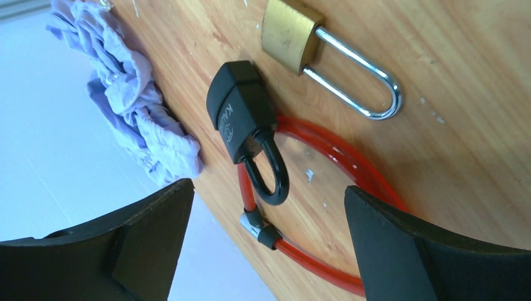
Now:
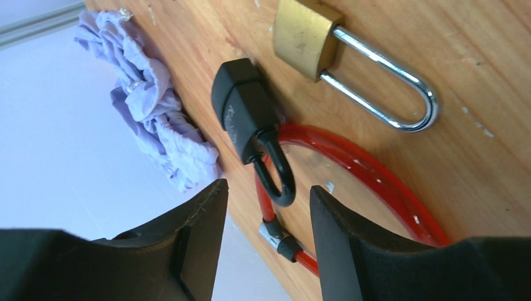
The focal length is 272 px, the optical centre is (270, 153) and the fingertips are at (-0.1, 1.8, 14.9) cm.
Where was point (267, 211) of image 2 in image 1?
[248, 201]
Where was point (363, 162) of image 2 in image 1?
[341, 150]
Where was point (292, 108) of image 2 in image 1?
[278, 101]
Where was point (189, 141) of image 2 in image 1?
[171, 134]
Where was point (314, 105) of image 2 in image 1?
[296, 97]
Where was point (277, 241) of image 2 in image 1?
[257, 231]
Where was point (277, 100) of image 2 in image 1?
[270, 97]
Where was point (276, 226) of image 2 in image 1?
[257, 215]
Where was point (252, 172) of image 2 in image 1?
[234, 164]
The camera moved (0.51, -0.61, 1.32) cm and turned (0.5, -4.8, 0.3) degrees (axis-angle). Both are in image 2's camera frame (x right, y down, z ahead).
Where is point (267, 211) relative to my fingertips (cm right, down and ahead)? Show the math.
In image 1: (248, 201)
Lens distortion: small
With the camera's turn undone = (248, 201) rotated by (-0.5, 4.8, -0.3) degrees = (271, 203)
Shift in y = 203 − 211 = -8 px, too small to triangulate
Depth by eye ≈ 29.1 cm
Right of the camera = (x − centre x) × depth ÷ focal length = (267 − 270) × 29.1 ÷ 272 = -0.3 cm
Down from the camera = (y − centre y) × depth ÷ focal length = (211 − 153) × 29.1 ÷ 272 = 6.2 cm
Offset = (right, down, depth) − fingertips = (-0.3, 6.2, 29.1) − (-0.1, 1.8, 14.9) = (-0.2, 4.4, 14.2) cm
Between the fingers? no
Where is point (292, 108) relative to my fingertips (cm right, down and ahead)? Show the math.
In image 1: (278, 101)
Lens distortion: small
With the camera's turn undone = (278, 101) rotated by (-0.5, 4.8, -0.3) degrees = (301, 103)
Shift in x = 301 − 292 = 9 px, too small to triangulate
Depth by eye ≈ 16.6 cm
Right of the camera = (x − centre x) × depth ÷ focal length = (292 − 270) × 16.6 ÷ 272 = 1.3 cm
Down from the camera = (y − centre y) × depth ÷ focal length = (108 − 153) × 16.6 ÷ 272 = -2.7 cm
Offset = (right, down, depth) − fingertips = (1.3, -2.7, 16.6) − (-0.1, 1.8, 14.9) = (1.4, -4.5, 1.7) cm
Between the fingers? no
